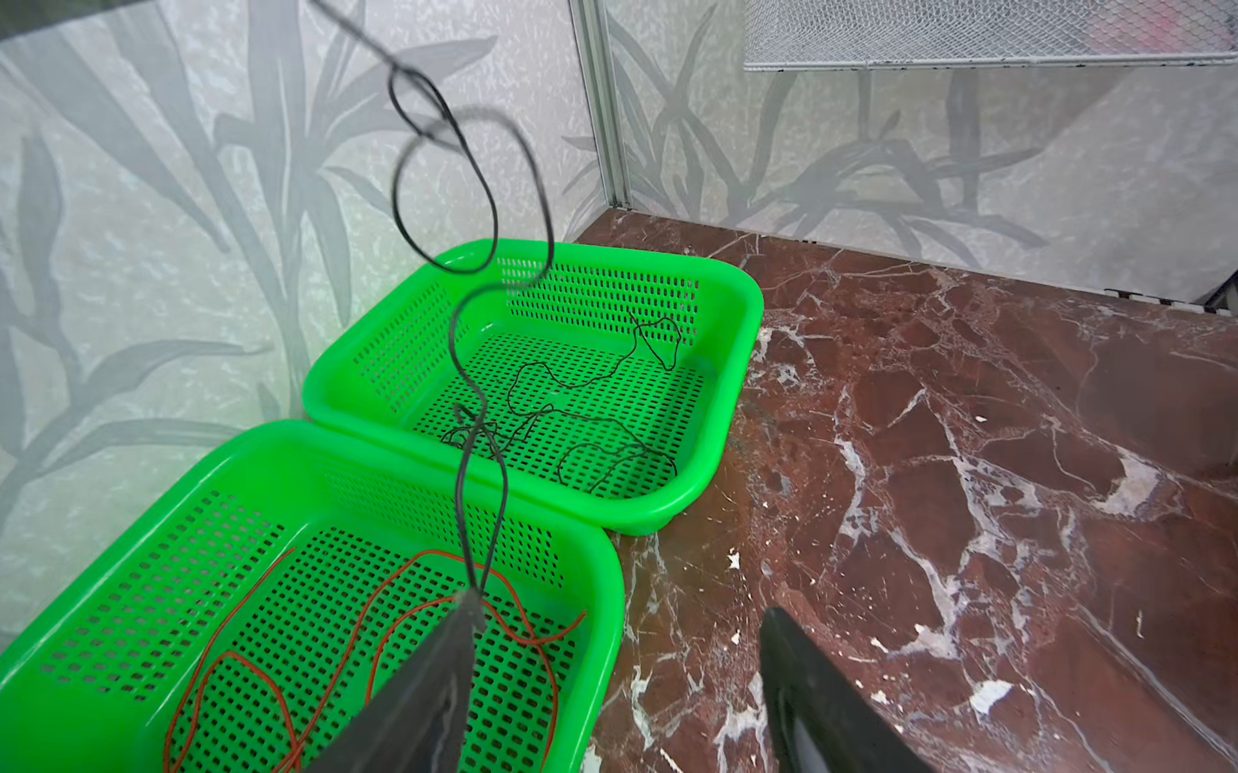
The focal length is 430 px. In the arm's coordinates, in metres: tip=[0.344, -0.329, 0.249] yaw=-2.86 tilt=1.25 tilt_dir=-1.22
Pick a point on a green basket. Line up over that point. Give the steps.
Green basket: at (298, 487)
Spot straight below the gripper: (686, 765)
Error right in the image ~ -0.327 m
Error up in the image ~ 0.188 m
Image right, in the arm's axes = (cos(yaw), sin(yaw)) = (cos(-2.86), sin(-2.86)) = (-0.961, -0.278)
Image up, in the arm's axes = (-sin(yaw), cos(yaw)) = (0.278, -0.961)
Move = error right * image right + error up * image up = -0.327 * (-0.961, -0.278) + 0.188 * (0.278, -0.961) = (0.367, -0.090) m
New position = tip + move = (0.344, -0.329) + (0.367, -0.090) = (0.711, -0.419) m
Length of the move = sqrt(0.367**2 + (-0.090)**2) = 0.378 m
Lined up before the move (within 0.02 m)? 0.378 >= 0.02, so no
